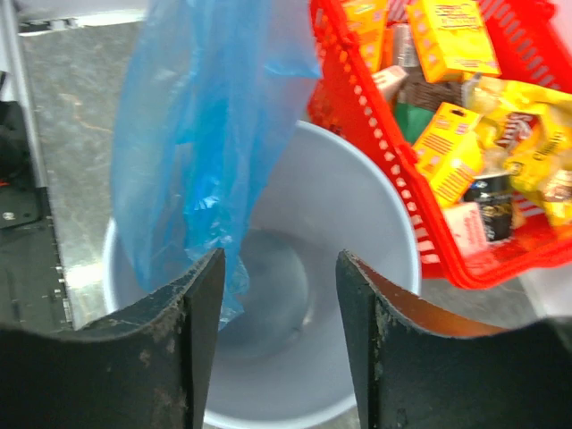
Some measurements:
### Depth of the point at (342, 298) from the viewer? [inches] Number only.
5.3

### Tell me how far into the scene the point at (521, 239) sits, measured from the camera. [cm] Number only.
51.0

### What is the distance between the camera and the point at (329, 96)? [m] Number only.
0.513

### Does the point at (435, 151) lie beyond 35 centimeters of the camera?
yes

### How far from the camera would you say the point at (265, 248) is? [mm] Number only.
548

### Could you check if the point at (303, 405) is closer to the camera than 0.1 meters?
no

